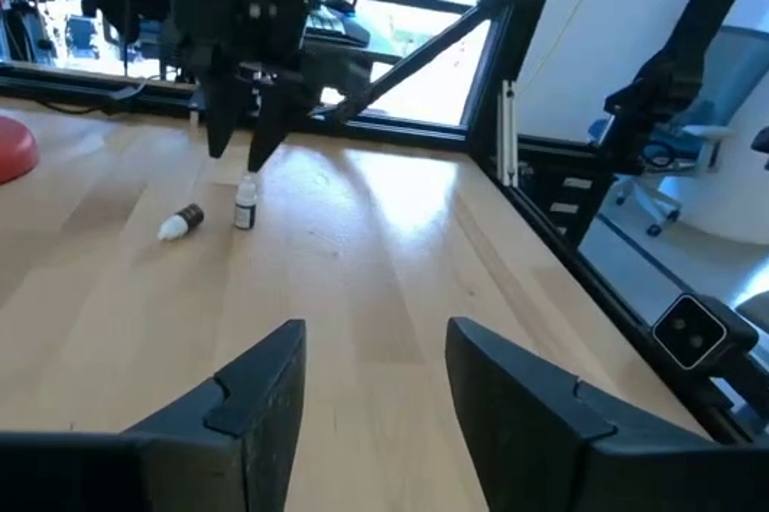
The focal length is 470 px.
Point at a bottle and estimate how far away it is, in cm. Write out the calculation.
Location: (188, 217)
Endpoints: (158, 238), (200, 210)
Apparent size = √((200 − 158)² + (238 − 210)²) = 50 px
True size ≈ 4.4 cm
Depth = focal length × true size / apparent size = 470 × 4.4 / 50 = 41.4 cm
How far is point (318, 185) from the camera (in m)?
0.531
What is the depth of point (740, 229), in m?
2.577
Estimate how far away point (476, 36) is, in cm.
65.5
